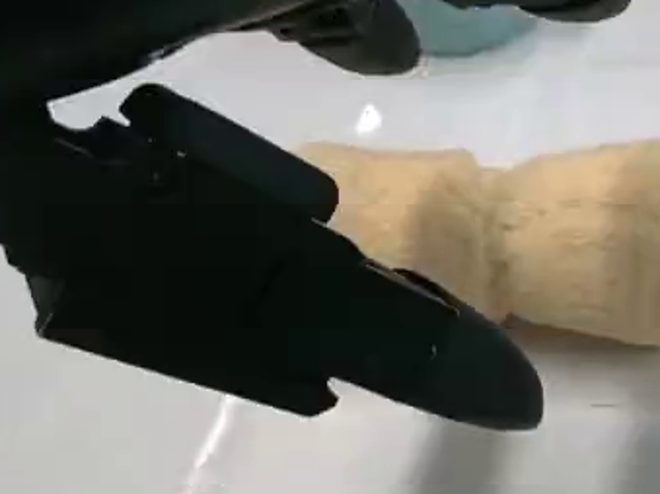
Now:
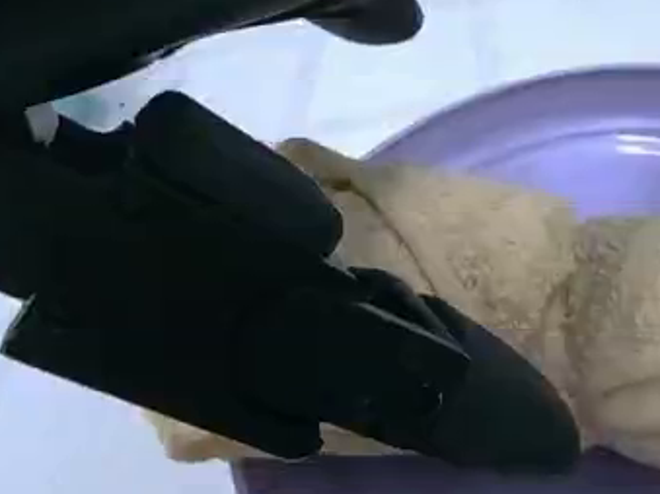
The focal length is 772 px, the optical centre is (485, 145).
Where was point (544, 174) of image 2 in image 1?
out of view
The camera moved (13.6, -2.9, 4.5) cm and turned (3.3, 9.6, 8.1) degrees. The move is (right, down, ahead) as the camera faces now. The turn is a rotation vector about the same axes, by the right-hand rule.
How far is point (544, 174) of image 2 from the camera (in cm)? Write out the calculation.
Match in image 1: out of view, so can't triangulate
Depth ≈ 26.1 cm
